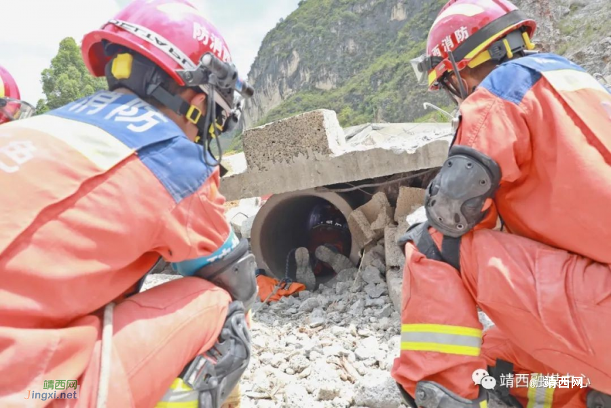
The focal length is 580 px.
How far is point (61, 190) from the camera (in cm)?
138.9
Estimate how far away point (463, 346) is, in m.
1.57
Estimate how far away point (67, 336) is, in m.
1.39
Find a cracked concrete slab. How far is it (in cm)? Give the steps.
Position in the image: (332, 154)
Edge pixels: (223, 179), (451, 138)
Size in the image = √((451 - 223)² + (179 - 138)²) = 232 px
Real size ≈ 119.5 cm
Distance from the camera = focal length · real size / size in the image = 580 · 119.5 / 232 = 298.8 cm
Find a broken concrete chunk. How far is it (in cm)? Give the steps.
Position in the image: (292, 139)
Edge pixels: (244, 151), (341, 128)
Size in the image = √((341 - 244)² + (151 - 128)²) = 100 px
Real size ≈ 52.1 cm
Distance from the camera = focal length · real size / size in the image = 580 · 52.1 / 100 = 302.2 cm
